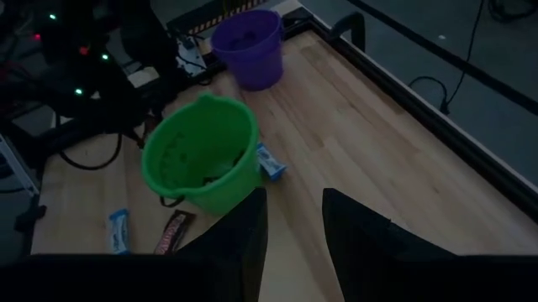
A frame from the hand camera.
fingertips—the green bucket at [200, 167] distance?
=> 37.8 centimetres
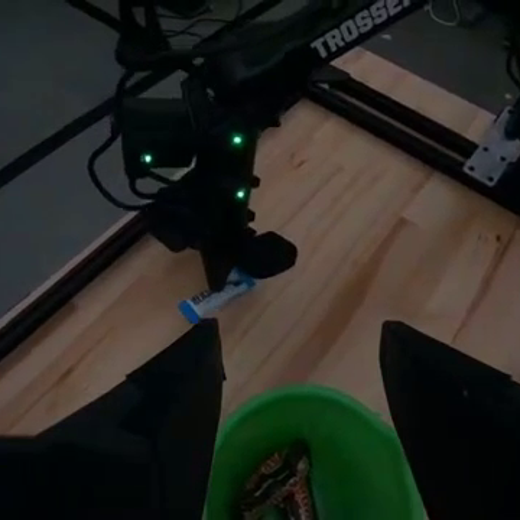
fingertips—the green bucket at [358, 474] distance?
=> 34.8 centimetres
